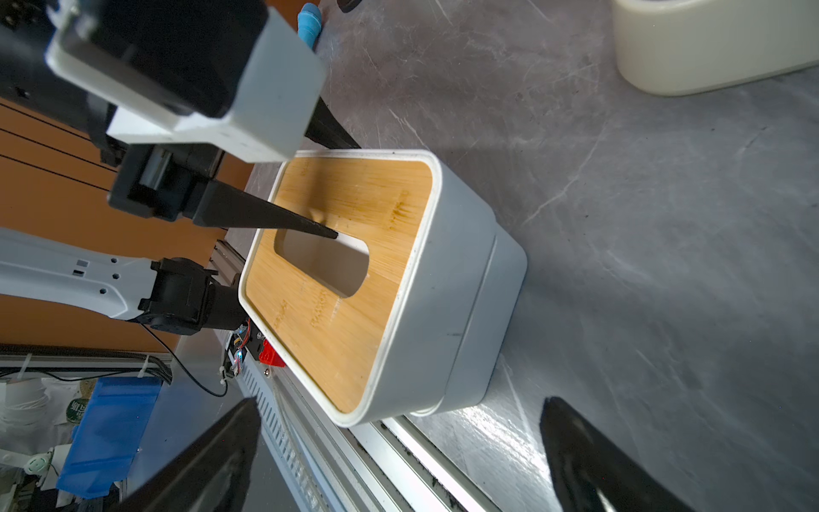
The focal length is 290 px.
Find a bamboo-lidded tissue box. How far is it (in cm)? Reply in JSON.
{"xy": [382, 308], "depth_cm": 13.4}
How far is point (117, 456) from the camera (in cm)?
63.6
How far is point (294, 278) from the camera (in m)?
0.191
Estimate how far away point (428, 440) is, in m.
0.231
